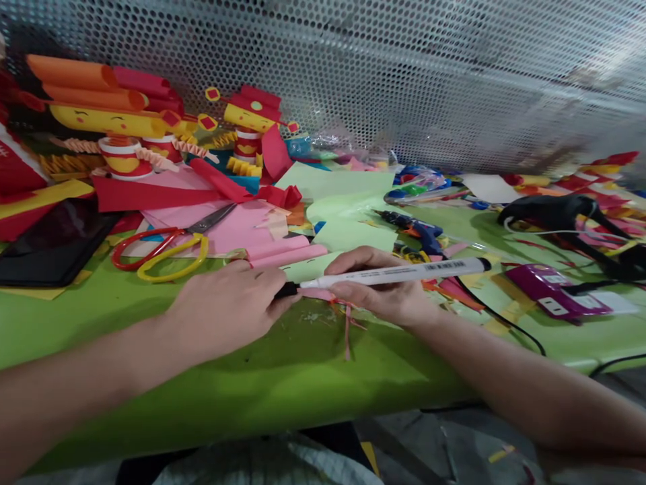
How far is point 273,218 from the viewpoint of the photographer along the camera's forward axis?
1.103ft

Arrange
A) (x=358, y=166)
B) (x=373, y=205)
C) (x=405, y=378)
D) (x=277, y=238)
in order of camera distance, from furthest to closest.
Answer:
(x=358, y=166) > (x=373, y=205) > (x=277, y=238) > (x=405, y=378)

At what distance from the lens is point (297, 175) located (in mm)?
443

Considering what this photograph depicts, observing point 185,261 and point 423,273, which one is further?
point 185,261

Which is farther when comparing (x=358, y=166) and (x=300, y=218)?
(x=358, y=166)

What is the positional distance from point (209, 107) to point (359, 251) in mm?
496

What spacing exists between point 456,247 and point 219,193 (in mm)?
431

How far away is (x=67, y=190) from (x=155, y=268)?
0.221m

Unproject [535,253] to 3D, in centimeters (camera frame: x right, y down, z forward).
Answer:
(39.9, 2.8, 51.5)

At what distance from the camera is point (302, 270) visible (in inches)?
9.44

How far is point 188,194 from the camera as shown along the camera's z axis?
0.316 m

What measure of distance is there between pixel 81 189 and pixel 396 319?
1.472ft

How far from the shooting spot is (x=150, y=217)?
10.09 inches

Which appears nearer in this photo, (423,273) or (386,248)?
(423,273)

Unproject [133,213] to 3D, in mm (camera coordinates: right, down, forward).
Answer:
(-272, -56, 256)

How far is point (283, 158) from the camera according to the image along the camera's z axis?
0.467 meters

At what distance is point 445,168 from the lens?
2.491ft

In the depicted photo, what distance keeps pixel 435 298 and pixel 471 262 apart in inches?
6.80

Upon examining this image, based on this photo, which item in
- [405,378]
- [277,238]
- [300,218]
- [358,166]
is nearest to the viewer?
[405,378]

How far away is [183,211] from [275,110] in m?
0.330

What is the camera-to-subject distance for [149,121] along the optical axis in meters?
0.239

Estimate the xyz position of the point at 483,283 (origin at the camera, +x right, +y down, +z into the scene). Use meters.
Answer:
(0.232, 0.082, 0.378)

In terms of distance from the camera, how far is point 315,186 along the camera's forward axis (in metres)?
0.434
